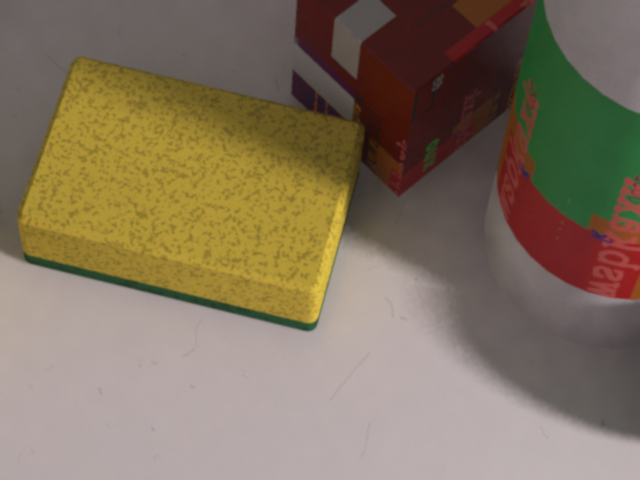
Prompt: Who's farther from the camera here, the spot at pixel 596,226 or the spot at pixel 113,11?
Response: The spot at pixel 113,11.

Prompt: Where along the depth axis is the spot at pixel 199,387, counting from the camera (centimetres)? Roughly is fine. Write numbers in words.
Response: Seventy-three centimetres.

Prompt: Depth to the spot at pixel 200,394, please. Answer in centimetres. Roughly is fine. Write numbers in words.
Response: Seventy-three centimetres.

Prompt: Camera distance of the sponge @ 191,193 (centimetres)? Roughly is fine. Write numbers in words.
Response: Seventy-three centimetres.

